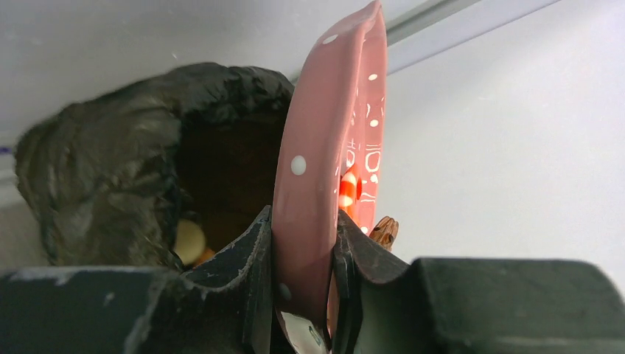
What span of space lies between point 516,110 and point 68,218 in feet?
1.783

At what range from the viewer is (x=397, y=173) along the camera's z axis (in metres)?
0.577

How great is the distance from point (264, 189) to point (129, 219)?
239mm

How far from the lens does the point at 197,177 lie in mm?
390

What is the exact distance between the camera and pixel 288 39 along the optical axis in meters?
0.374

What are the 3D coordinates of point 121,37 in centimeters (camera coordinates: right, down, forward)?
(-14.8, -10.8, 24.3)

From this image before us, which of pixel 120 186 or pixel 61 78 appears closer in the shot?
pixel 120 186

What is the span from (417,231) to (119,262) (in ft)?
1.713

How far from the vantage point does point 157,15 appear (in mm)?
240

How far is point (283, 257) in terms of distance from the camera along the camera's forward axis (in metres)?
0.112

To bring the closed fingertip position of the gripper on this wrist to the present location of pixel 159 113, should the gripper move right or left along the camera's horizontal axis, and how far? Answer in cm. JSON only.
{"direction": "left", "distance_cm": 8.6}

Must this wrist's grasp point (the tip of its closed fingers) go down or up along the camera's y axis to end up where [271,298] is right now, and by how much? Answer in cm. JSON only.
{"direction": "down", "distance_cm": 2.6}

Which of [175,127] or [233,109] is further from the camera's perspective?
[233,109]

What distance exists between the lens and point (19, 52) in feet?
0.705

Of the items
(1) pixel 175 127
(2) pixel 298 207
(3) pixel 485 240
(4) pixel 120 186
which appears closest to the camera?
(2) pixel 298 207

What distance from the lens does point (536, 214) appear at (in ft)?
1.618

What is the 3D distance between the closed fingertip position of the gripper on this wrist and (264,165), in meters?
0.240

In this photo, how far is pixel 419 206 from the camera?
0.574 metres

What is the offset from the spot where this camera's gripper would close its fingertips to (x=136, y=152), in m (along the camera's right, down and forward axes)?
(-0.091, -0.032, 0.020)

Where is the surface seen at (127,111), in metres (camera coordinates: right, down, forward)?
(-0.111, -0.039, 0.189)

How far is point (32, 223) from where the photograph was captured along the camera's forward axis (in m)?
0.316

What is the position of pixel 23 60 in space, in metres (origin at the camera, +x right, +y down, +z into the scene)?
(-0.204, -0.083, 0.224)

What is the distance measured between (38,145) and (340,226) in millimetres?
206

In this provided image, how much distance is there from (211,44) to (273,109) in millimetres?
89

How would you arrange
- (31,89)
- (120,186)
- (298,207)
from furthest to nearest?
(31,89) > (120,186) > (298,207)

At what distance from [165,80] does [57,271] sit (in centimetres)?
22.0
